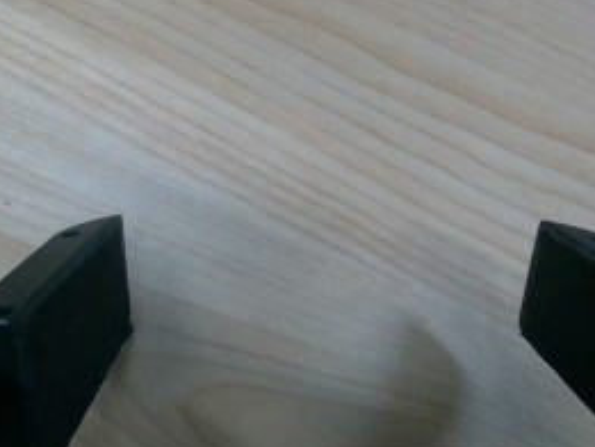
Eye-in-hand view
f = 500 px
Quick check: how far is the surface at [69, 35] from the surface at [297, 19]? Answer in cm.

6.7 cm

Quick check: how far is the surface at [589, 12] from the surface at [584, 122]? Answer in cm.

5.9 cm

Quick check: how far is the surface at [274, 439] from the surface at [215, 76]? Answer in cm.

9.3 cm

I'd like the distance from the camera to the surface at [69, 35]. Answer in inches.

Looks like 5.1 in.

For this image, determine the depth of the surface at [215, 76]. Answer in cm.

13.5 cm, roughly.

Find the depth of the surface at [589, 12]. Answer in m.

About 0.189 m.

